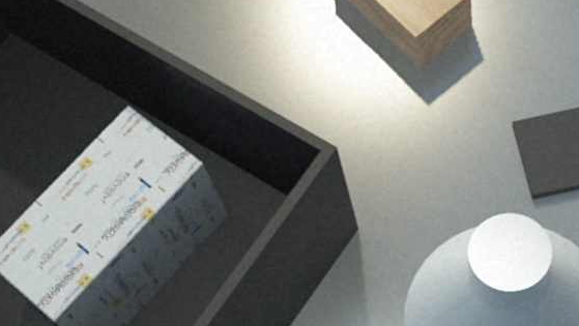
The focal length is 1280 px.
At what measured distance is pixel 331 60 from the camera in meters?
0.870

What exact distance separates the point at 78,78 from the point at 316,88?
0.547 ft

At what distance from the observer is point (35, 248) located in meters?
0.751

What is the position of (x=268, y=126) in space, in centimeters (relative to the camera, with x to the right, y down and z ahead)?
(-1.2, -2.1, 73.1)

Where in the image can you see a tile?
(563, 151)

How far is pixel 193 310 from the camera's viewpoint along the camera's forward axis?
805 millimetres

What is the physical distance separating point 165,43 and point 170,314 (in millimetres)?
200

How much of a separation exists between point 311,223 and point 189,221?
0.308ft

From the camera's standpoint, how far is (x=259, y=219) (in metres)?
0.825

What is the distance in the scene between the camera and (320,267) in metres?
0.788

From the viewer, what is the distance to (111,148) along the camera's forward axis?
2.532 feet

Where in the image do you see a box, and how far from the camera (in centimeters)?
(109, 232), 74.8 centimeters

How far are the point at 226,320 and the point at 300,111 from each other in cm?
20.7

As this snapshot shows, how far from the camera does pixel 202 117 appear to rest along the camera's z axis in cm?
79.7

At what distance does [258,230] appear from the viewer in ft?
2.696

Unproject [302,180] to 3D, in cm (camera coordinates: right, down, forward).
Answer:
(0.7, 1.0, 70.2)
